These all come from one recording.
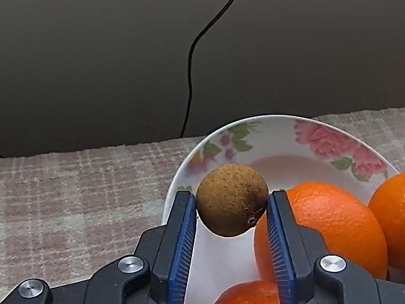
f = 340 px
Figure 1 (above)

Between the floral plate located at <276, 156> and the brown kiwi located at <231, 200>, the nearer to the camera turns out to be the brown kiwi.
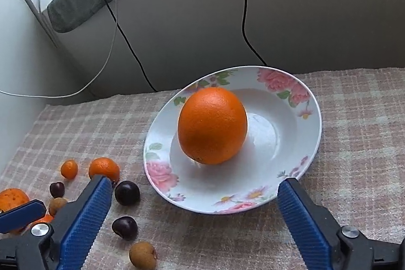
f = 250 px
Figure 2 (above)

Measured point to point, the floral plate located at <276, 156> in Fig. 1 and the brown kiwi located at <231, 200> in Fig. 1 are 0.110 meters apart.
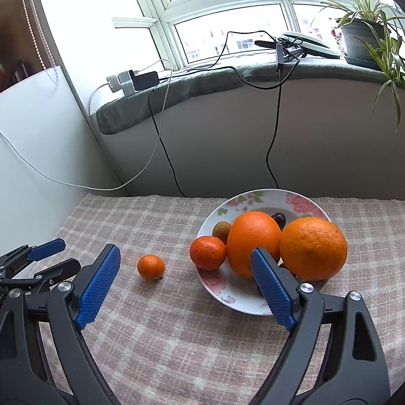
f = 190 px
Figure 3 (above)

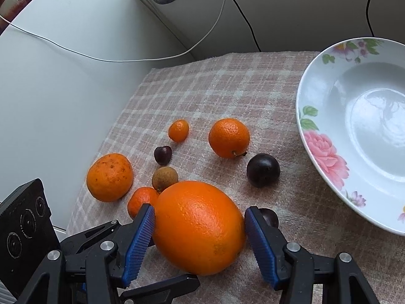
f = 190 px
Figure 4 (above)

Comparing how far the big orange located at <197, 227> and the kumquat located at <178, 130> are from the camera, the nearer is the big orange.
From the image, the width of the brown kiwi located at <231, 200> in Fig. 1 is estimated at 0.027 meters.
